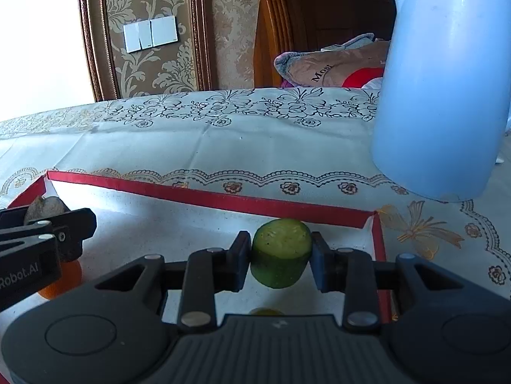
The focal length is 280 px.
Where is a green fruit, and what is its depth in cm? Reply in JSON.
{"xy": [282, 242], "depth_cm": 12.6}
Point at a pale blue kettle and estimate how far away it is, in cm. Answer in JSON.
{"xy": [447, 106], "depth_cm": 21.1}
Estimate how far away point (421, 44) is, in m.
0.207
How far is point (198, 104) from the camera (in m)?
0.444
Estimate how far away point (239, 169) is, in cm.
28.6
